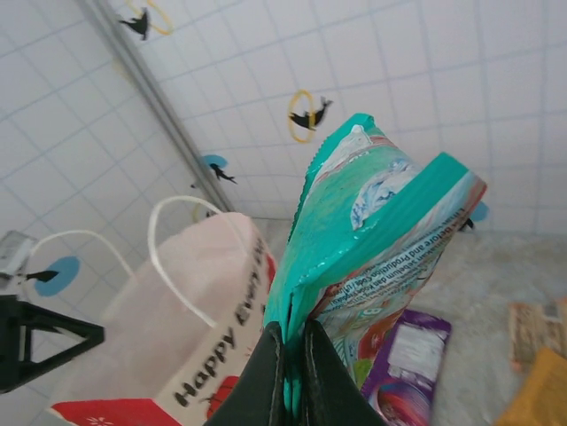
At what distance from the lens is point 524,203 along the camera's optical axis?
1.735 feet

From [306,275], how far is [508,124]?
1.629ft

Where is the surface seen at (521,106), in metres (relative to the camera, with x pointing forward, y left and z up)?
(0.442, -0.302, 0.137)

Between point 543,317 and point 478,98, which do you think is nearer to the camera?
point 543,317

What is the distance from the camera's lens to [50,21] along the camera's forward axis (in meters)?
0.598

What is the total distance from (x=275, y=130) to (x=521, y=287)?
0.479 m

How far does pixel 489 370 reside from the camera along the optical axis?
0.414 meters

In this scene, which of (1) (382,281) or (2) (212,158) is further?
(2) (212,158)

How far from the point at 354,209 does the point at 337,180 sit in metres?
0.021

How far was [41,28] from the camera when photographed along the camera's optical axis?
1.929 ft

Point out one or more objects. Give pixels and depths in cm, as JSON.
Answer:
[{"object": "bag", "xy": [177, 311], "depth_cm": 41.4}, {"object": "teal packet", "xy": [372, 231], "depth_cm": 8.3}, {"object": "purple packet", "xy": [412, 364], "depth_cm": 42.7}]

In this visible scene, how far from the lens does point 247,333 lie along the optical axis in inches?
11.20

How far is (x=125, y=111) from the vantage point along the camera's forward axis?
71.3 cm

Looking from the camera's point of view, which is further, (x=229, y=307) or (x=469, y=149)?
(x=469, y=149)

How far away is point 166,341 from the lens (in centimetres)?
39.0

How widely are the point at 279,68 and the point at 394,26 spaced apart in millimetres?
198

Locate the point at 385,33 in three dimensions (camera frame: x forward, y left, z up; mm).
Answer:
(459, -132, 240)

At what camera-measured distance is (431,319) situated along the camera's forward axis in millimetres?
467
